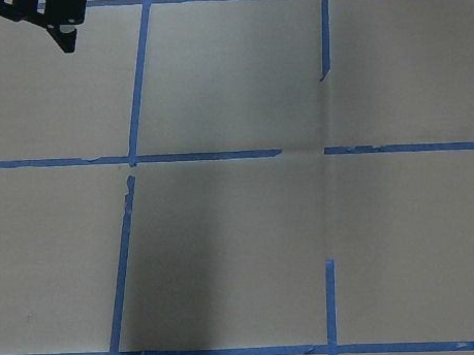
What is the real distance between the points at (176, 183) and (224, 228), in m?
0.085
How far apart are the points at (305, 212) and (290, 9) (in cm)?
29.4
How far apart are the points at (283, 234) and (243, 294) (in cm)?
8.3
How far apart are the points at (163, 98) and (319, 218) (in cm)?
26.1
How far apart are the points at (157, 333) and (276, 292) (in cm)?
13.9
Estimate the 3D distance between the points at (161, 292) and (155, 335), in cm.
5.0
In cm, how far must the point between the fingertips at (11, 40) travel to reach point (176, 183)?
34.5
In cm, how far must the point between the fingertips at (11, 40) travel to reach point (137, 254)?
34.9
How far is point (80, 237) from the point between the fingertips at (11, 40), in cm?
35.3
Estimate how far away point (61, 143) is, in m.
0.908
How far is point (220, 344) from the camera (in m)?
0.795
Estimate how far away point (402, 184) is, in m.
0.862
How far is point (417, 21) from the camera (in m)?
0.953
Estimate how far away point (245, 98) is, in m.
0.921
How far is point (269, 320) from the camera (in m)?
0.801
